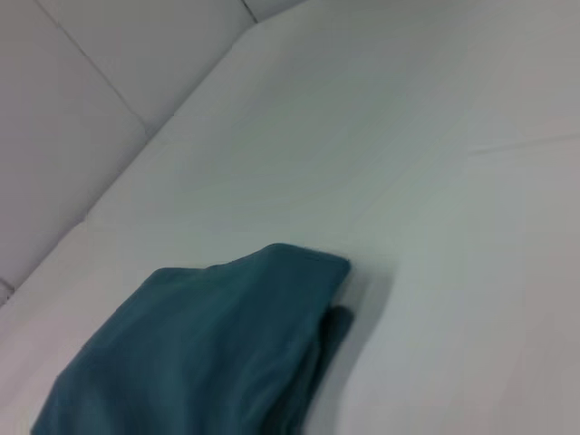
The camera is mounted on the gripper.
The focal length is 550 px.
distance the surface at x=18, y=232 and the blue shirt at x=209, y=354 Approx. 60 cm
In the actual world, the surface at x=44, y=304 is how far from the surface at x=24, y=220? Approx. 20 cm
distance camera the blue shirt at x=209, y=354 Approx. 40 cm
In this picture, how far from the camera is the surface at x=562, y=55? Approx. 46 cm
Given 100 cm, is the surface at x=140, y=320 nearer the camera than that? Yes
